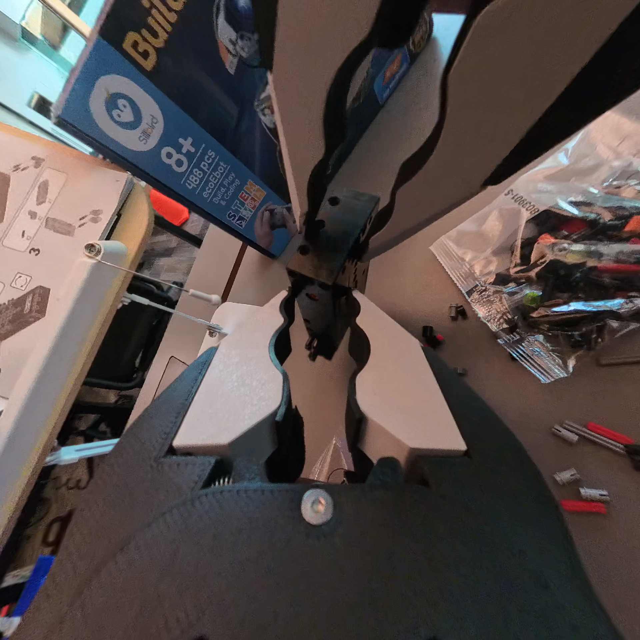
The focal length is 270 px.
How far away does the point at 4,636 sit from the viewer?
22.2cm

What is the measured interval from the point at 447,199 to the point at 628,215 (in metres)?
0.143

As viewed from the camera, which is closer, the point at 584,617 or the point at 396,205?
the point at 584,617

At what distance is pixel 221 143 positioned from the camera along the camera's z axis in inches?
9.71

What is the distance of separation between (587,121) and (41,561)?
48.6cm

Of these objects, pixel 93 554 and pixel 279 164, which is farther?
pixel 279 164

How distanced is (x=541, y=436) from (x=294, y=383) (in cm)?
19.2

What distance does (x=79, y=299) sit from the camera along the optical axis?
18.9 cm

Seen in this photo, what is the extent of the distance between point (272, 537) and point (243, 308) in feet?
1.110

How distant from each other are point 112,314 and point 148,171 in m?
0.125

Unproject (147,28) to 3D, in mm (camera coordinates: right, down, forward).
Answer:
(-119, -201, 185)

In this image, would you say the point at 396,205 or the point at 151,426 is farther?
the point at 396,205

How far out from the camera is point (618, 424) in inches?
5.20

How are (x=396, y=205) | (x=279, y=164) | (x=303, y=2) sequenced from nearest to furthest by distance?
(x=303, y=2)
(x=396, y=205)
(x=279, y=164)

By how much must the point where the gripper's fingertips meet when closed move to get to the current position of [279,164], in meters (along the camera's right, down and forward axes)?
(-0.044, -0.151, 0.136)

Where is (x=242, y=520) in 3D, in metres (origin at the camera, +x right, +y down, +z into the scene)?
(-0.014, 0.035, 0.047)

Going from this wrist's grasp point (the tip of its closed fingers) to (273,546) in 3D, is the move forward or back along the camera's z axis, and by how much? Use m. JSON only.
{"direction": "back", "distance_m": 0.107}

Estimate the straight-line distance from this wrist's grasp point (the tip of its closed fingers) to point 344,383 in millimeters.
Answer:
112

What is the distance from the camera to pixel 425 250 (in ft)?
0.750

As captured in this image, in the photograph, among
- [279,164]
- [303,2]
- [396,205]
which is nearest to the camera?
[303,2]

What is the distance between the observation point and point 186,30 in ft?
0.639

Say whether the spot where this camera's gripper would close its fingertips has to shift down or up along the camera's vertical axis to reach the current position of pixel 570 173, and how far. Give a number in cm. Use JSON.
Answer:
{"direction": "up", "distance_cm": 7.7}

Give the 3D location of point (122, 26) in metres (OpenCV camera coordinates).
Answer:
(-0.131, -0.195, 0.178)

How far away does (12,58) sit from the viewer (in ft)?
13.586

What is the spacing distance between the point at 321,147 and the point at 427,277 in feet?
0.523

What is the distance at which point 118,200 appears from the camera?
0.211 meters

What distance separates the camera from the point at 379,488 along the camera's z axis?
5.2 centimetres
